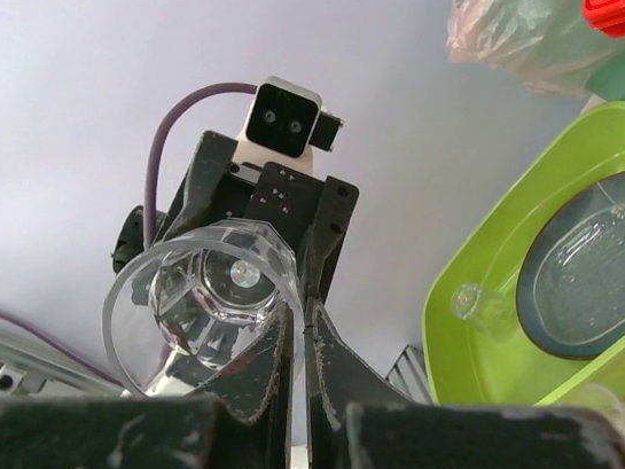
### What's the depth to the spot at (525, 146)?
27.7 inches or so.

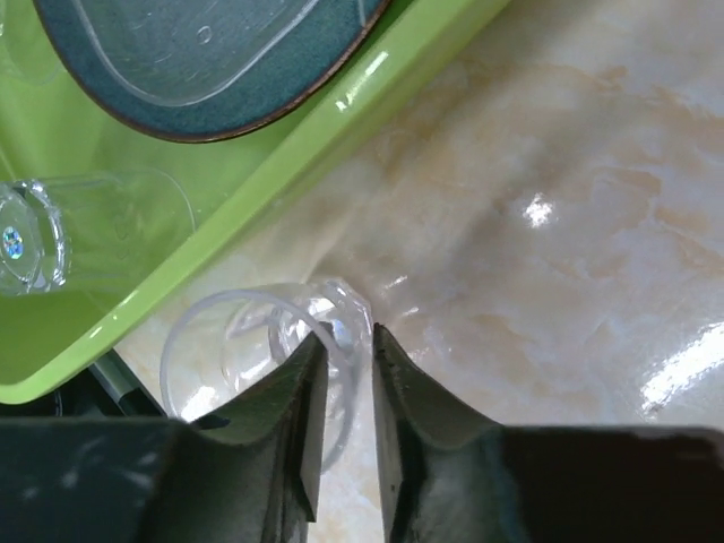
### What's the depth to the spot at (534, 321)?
6.5 inches or so.

